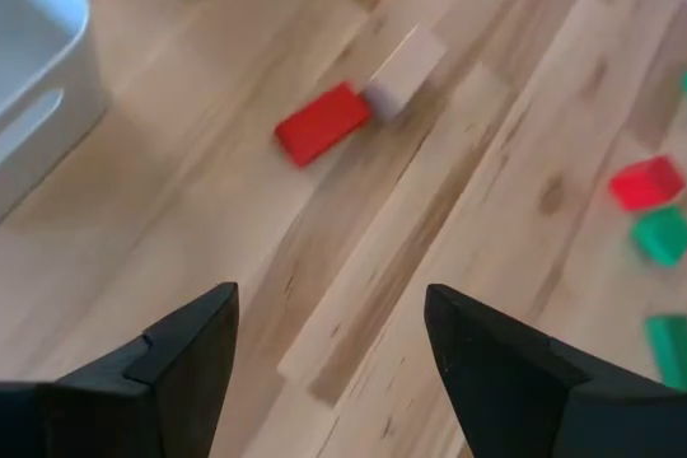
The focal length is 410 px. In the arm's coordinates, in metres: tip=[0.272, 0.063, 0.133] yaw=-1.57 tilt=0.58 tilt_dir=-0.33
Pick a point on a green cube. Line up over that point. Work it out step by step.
Green cube: at (664, 234)
Going straight down, the gripper lands at: (267, 311)
Offset right in the image: about 0.305 m
Offset up in the image: about 0.059 m
Image right, in the arm's axes = (cos(yaw), sin(yaw)) = (cos(-1.57), sin(-1.57)) = (0.001, -1.000)
Image up, in the arm's axes = (-sin(yaw), cos(yaw)) = (1.000, 0.001)
Move = offset right * image right + offset up * image up = 0.305 * (0.001, -1.000) + 0.059 * (1.000, 0.001) = (0.059, -0.305) m
Goal = tip + move = (0.272, 0.063) + (0.059, -0.305) = (0.331, -0.242) m
Length of the move = sqrt(0.059^2 + (-0.305)^2) = 0.311 m
Already lined up (within 0.02 m)? 0.311 >= 0.02, so no
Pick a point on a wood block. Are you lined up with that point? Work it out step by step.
Wood block: at (396, 82)
Going straight down, the gripper lands at: (267, 311)
Offset right in the image: about 0.079 m
Offset up in the image: about 0.148 m
Image right, in the arm's axes = (cos(yaw), sin(yaw)) = (cos(-1.57), sin(-1.57)) = (0.001, -1.000)
Image up, in the arm's axes = (-sin(yaw), cos(yaw)) = (1.000, 0.001)
Move = offset right * image right + offset up * image up = 0.079 * (0.001, -1.000) + 0.148 * (1.000, 0.001) = (0.148, -0.079) m
Goal = tip + move = (0.272, 0.063) + (0.148, -0.079) = (0.420, -0.016) m
Length of the move = sqrt(0.148^2 + (-0.079)^2) = 0.168 m
Lined up (within 0.02 m)? 0.168 >= 0.02, so no
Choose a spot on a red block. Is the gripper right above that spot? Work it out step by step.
Red block: at (319, 125)
Going straight down, the gripper lands at: (267, 311)
Offset right in the image: about 0.031 m
Offset up in the image: about 0.120 m
Image right, in the arm's axes = (cos(yaw), sin(yaw)) = (cos(-1.57), sin(-1.57)) = (0.001, -1.000)
Image up, in the arm's axes = (-sin(yaw), cos(yaw)) = (1.000, 0.001)
Move = offset right * image right + offset up * image up = 0.031 * (0.001, -1.000) + 0.120 * (1.000, 0.001) = (0.120, -0.031) m
Goal = tip + move = (0.272, 0.063) + (0.120, -0.031) = (0.392, 0.032) m
Length of the move = sqrt(0.120^2 + (-0.031)^2) = 0.124 m
Lined up (within 0.02 m)? 0.124 >= 0.02, so no
